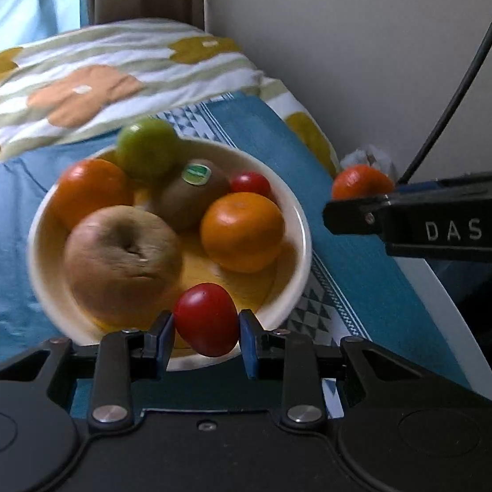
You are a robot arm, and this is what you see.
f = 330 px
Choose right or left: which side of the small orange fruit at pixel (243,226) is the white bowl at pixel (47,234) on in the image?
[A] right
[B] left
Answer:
B
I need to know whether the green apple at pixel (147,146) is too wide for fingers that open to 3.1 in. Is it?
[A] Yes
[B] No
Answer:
B
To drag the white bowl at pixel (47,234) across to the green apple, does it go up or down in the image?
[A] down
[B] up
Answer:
B
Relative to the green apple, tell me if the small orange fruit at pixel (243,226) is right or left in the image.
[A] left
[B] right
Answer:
B
